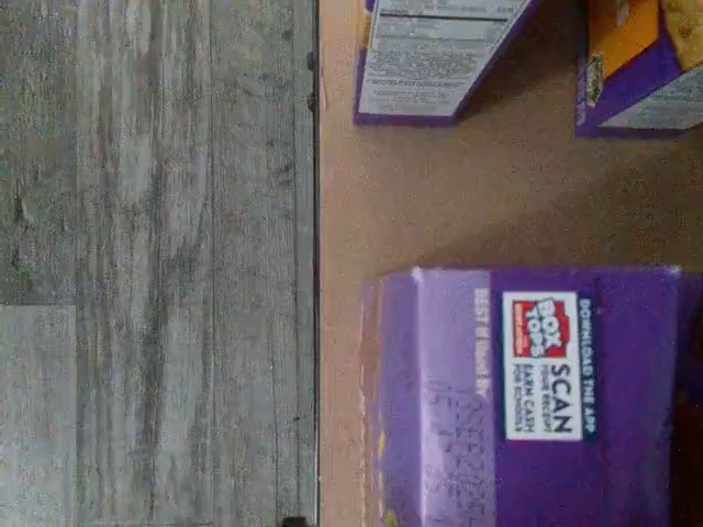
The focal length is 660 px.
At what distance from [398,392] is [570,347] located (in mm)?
40

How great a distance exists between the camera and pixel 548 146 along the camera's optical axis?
12.49 inches

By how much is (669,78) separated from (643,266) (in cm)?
11.3

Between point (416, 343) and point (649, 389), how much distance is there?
40mm

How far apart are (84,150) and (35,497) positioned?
0.196 metres

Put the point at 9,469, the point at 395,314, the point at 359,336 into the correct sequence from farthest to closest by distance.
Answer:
the point at 9,469, the point at 359,336, the point at 395,314

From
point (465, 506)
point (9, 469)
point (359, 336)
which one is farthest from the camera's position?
point (9, 469)

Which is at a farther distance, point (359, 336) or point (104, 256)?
point (104, 256)

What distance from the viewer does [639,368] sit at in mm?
112

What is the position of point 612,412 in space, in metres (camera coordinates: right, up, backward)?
(0.042, -0.023, -0.111)

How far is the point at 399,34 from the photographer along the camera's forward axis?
202 millimetres

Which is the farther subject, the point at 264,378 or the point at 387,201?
the point at 264,378

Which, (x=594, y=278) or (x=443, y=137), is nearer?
(x=594, y=278)

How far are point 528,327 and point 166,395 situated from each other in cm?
30.6

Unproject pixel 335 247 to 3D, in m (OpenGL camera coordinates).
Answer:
(-0.012, 0.013, -0.315)

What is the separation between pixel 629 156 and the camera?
31.9 centimetres

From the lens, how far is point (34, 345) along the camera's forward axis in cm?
37.4

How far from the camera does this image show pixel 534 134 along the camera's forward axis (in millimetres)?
317

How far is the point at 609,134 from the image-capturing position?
310 mm

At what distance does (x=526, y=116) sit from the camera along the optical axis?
317 mm

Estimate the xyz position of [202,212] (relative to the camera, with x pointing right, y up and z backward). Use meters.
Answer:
(-0.091, 0.036, -0.381)

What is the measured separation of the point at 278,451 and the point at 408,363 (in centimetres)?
27.5

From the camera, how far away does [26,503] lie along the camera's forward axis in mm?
372
